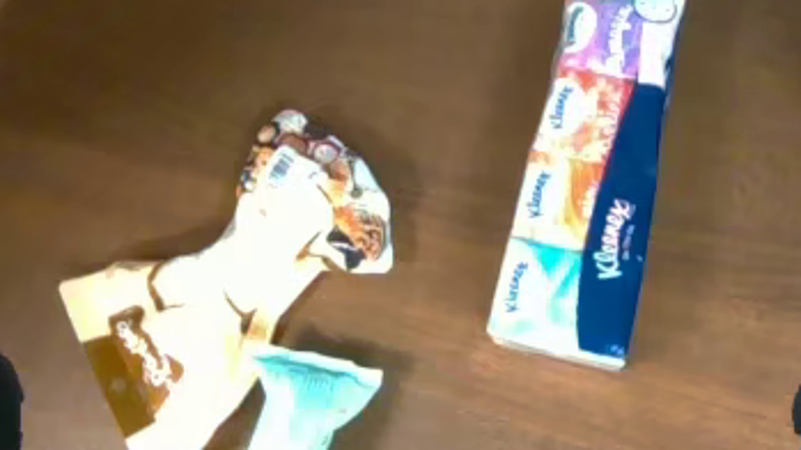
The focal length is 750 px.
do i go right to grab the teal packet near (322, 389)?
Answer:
nope
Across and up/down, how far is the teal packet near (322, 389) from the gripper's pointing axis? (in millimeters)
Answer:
left by 65 mm and down by 244 mm
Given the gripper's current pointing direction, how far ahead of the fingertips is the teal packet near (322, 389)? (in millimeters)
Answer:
239 mm
